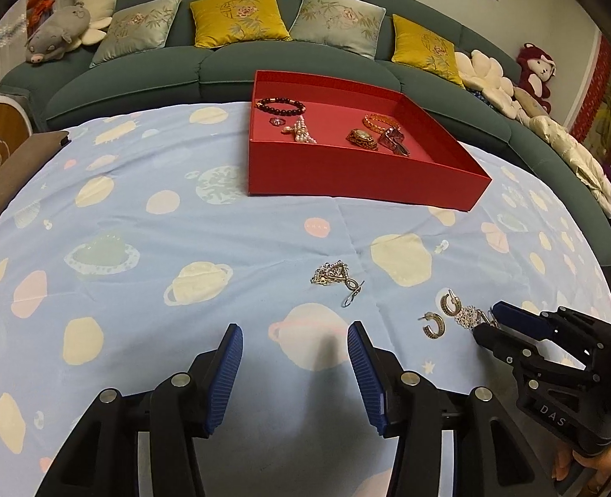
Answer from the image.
[request] Between the surface at (305,254) and the red tray at pixel (361,182), how much farther out is the latter?
(A) 3.1 cm (B) 1.7 cm
[reply] A
[request] Along the viewing direction, how far away is the silver drop earring at pixel (336,276)?
(A) 69.1 cm (B) 140.7 cm (C) 33.9 cm (D) 16.7 cm
[reply] D
[request] Guess how far the blue planet-print cloth at pixel (128,219) is from the lens.
(A) 16.9 cm (B) 32.4 cm
[reply] A
[request] Quick one: the green sofa at pixel (220,65) nearer the lens than the surface at (362,127)?
(A) Yes (B) No
[reply] B
[request] How much distance separates the camera from the surface at (444,204)?
(A) 16.7 cm (B) 11.9 cm (C) 23.6 cm
[reply] C
[request] What depth does the camera see the surface at (150,312) at?
(A) 22.4 cm (B) 12.8 cm
[reply] B
